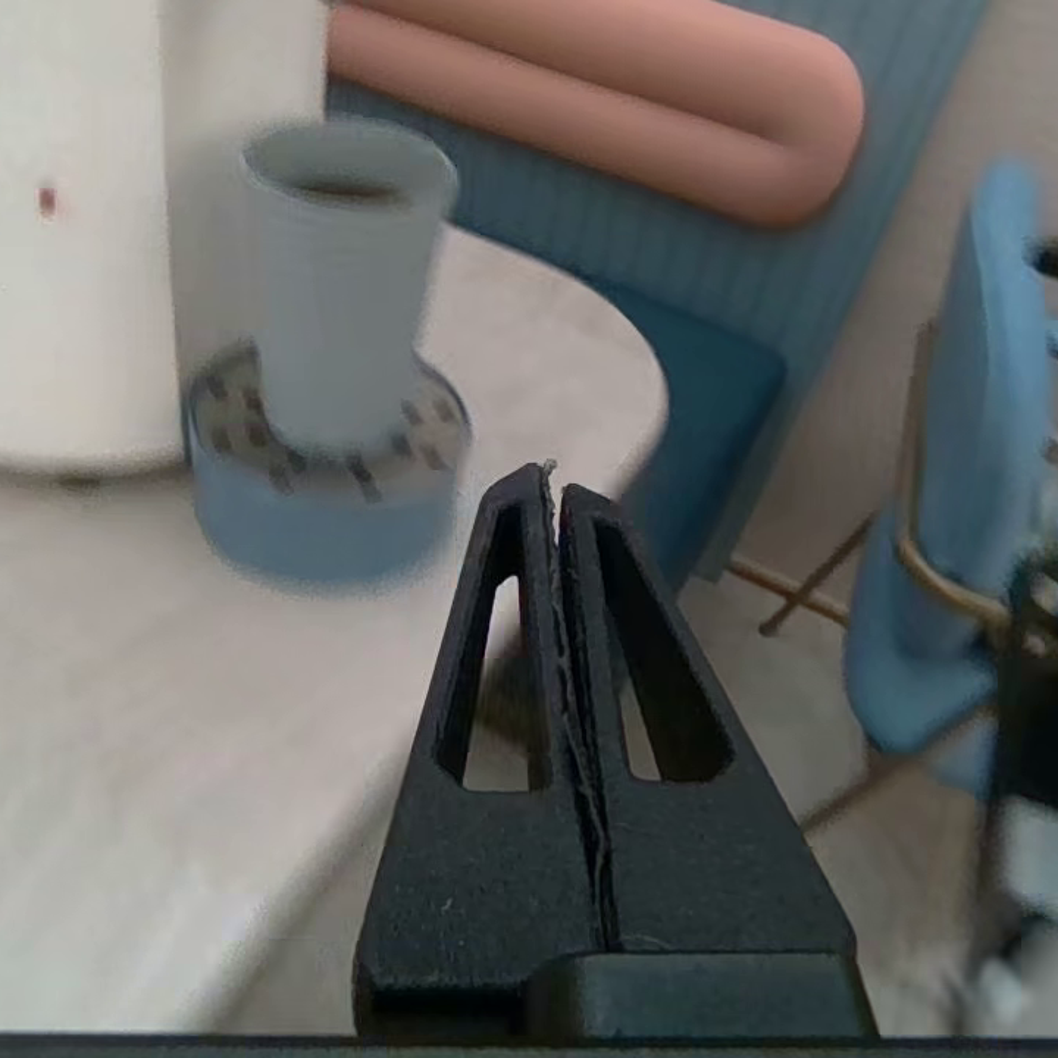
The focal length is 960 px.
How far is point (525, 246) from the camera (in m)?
1.374
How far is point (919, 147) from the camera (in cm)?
111.3
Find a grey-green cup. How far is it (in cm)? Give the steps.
Position in the image: (348, 178)
Endpoints: (347, 120), (365, 449)
Apparent size = √((365 - 347)² + (449 - 120)²) = 329 px
Physical size ≈ 12.7 cm
Depth = focal length × physical size / apparent size = 960 × 12.7 / 329 = 37.1 cm
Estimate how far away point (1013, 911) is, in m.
0.400
